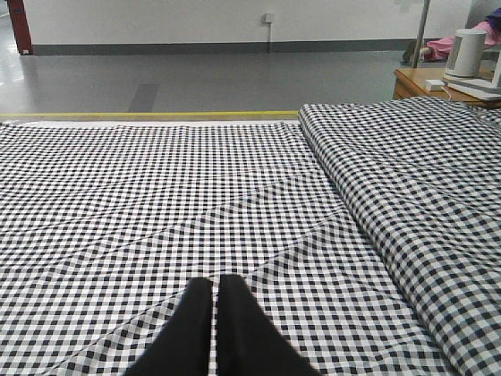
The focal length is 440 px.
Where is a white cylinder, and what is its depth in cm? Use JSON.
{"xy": [464, 58], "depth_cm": 181.4}
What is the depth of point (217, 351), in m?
0.105
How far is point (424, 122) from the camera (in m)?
1.202
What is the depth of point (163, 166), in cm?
119.5
